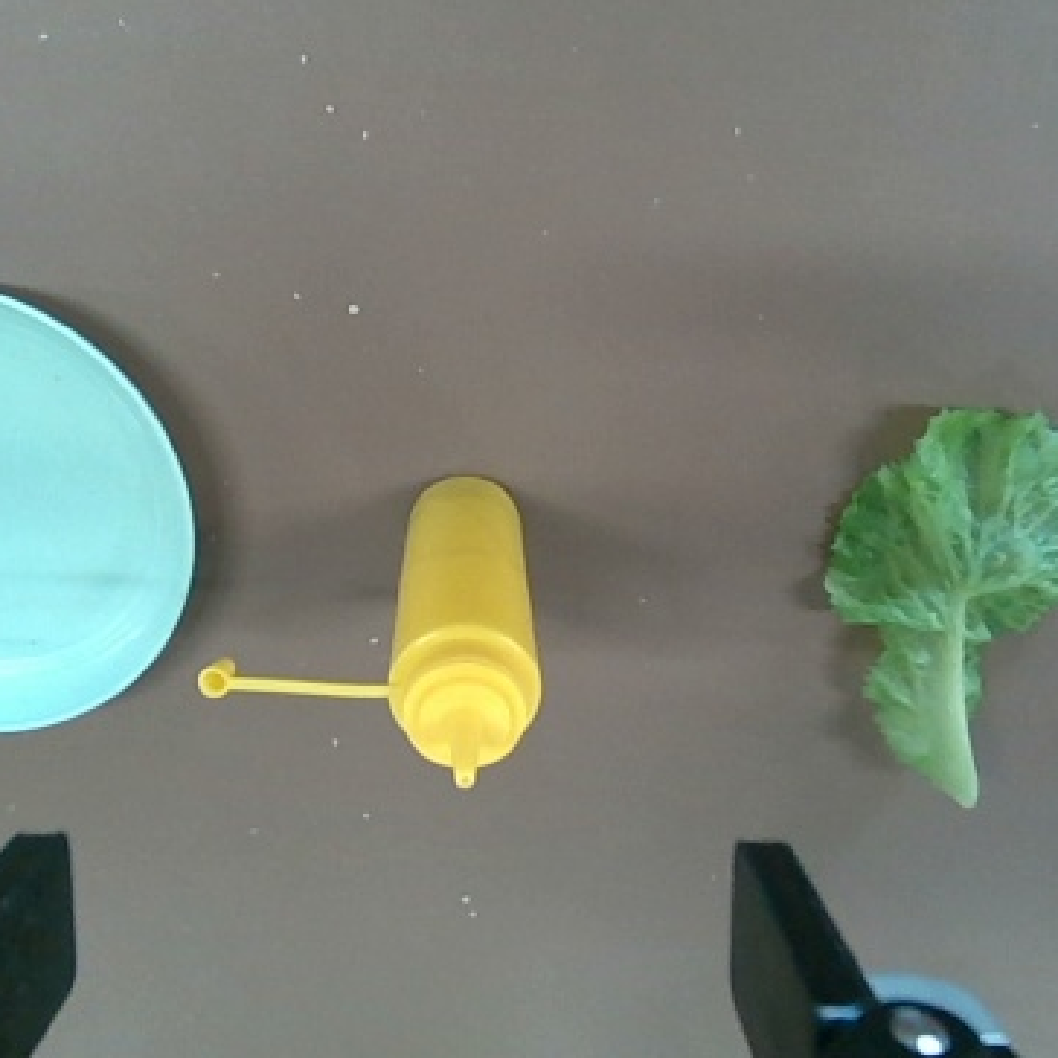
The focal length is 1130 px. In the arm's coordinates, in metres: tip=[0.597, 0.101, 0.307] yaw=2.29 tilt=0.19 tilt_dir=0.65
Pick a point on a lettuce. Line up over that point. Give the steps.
Lettuce: at (972, 539)
Spot straight below the gripper: (461, 374)
Gap right in the image ≈ 0.207 m
Gap up in the image ≈ -0.066 m
Image right, in the arm's axes = (cos(yaw), sin(yaw)) = (cos(2.29), sin(2.29)) = (-0.659, 0.752)
Image up, in the arm's axes = (-sin(yaw), cos(yaw)) = (-0.752, -0.659)
Move = gap right × image right + gap up × image up = 0.207 × (-0.659, 0.752) + (-0.066) × (-0.752, -0.659) = (-0.087, 0.199) m
Target = tip + move = (0.597, 0.101) + (-0.087, 0.199) = (0.510, 0.300) m
Length of the move = √((-0.087)² + 0.199²) = 0.217 m
Lined up already (within 0.02 m)? 0.217 ≥ 0.02, so no
